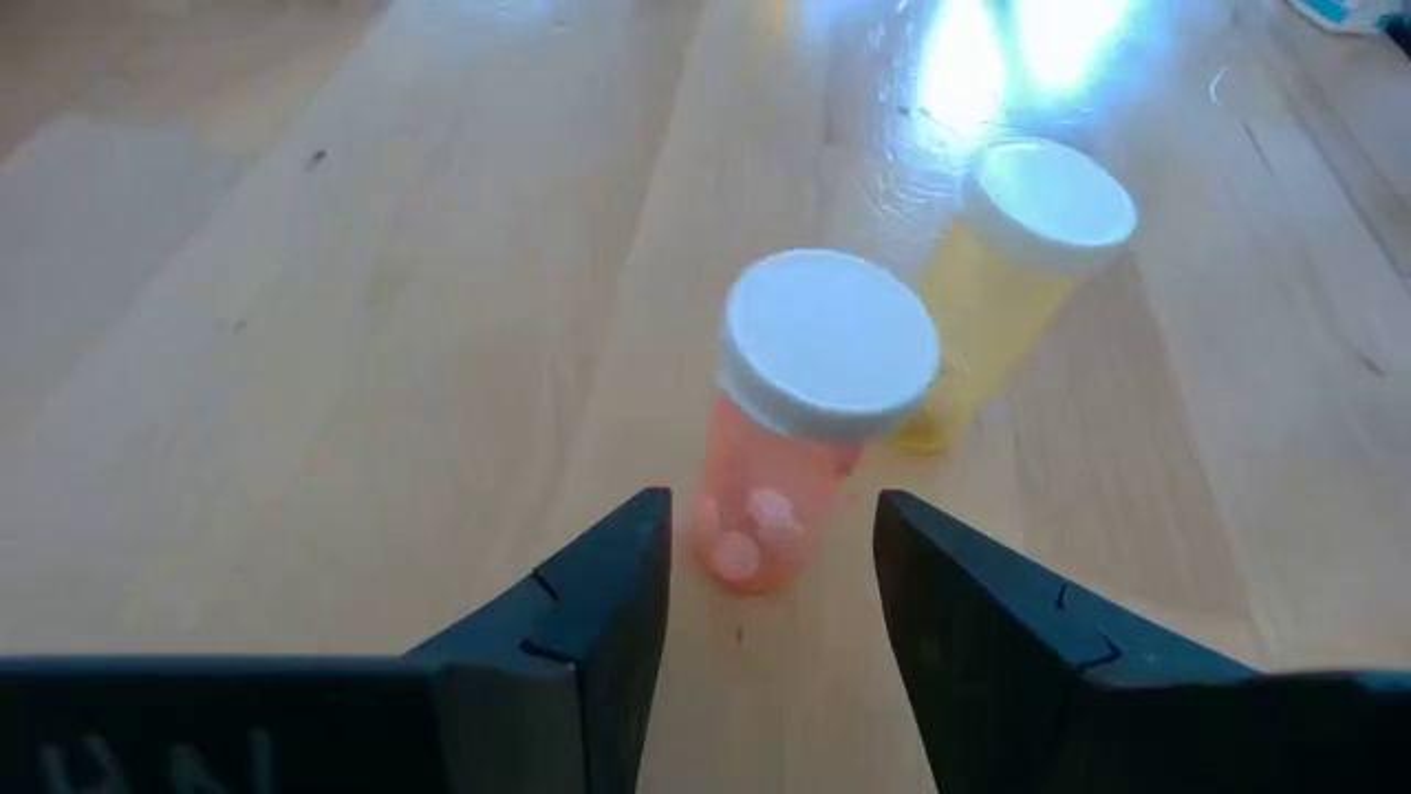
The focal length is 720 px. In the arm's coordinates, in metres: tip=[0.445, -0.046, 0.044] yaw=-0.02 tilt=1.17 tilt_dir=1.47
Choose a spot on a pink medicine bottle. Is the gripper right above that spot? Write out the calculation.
Pink medicine bottle: pixel (770, 490)
Going straight down, the gripper lands at: (776, 527)
Gap right in the image ≈ -0.003 m
Gap up in the image ≈ 0.000 m
Image right, in the arm's axes = (cos(yaw), sin(yaw)) = (cos(-0.02), sin(-0.02)) = (1.000, -0.020)
Image up, in the arm's axes = (-sin(yaw), cos(yaw)) = (0.020, 1.000)
Move = gap right × image right + gap up × image up = -0.003 × (1.000, -0.020) + 0.000 × (0.020, 1.000) = (-0.003, 0.000) m
Target = tip + move = (0.445, -0.046) + (-0.003, 0.000) = (0.442, -0.046) m
Distance to move = √((-0.003)² + 0.000²) = 0.003 m
Lined up (within 0.02 m)? 0.003 < 0.02, so yes
